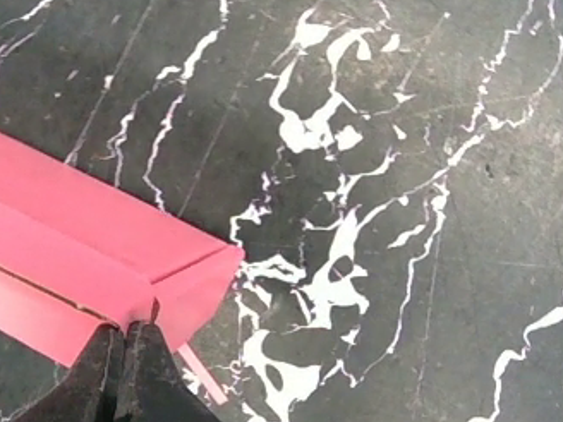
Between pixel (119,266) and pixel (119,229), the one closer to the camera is pixel (119,266).
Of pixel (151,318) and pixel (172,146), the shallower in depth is pixel (151,318).
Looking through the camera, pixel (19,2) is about 9 inches away.
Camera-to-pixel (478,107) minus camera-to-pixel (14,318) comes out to 3 inches.
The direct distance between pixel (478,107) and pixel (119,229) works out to 4 inches.
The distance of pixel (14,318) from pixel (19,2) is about 5 inches.
